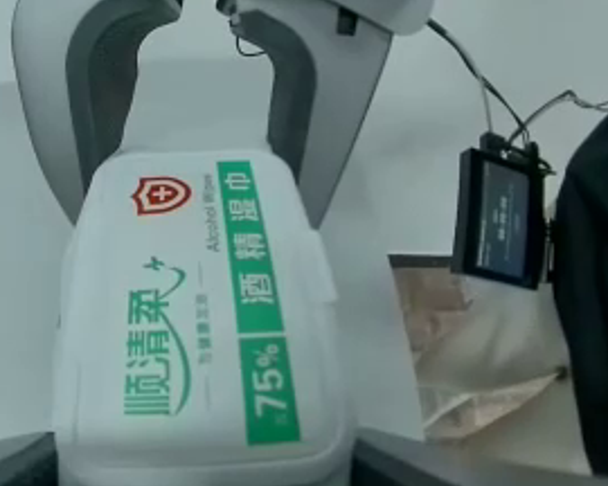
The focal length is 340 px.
Prompt: Now find how far the spot at [145, 106] is from the spot at [239, 104]. (in metres) Use a full sentence.
Response: A string stretched from the spot at [239, 104] to the spot at [145, 106] would measure 0.171 m.

Prompt: Tell me how far it is between the spot at [39, 194] and the spot at [152, 100]. (in metres) Use a full sentence.
Response: Taking depth into account, the spot at [39, 194] and the spot at [152, 100] are 0.276 m apart.

Prompt: ok so the spot at [426, 57] and the spot at [206, 88], which one is further away from the camera in this shot
Use a full sentence.
Response: When the spot at [426, 57] and the spot at [206, 88] are compared by camera distance, the farther is the spot at [426, 57].

Prompt: How far back from the lens is the spot at [145, 106]? (in metres) Use a full sentence.
Response: The range from the camera to the spot at [145, 106] is 0.539 m.

Prompt: What's the range from the camera to the spot at [152, 100]? (in metres) Use a full sentence.
Response: The spot at [152, 100] sits 0.554 m from the camera.

Prompt: Which is nearer to us in this shot, the spot at [167, 102] or the spot at [39, 194]? Use a full sentence.
Response: Between the spot at [167, 102] and the spot at [39, 194], the one closer to the camera is the spot at [39, 194].

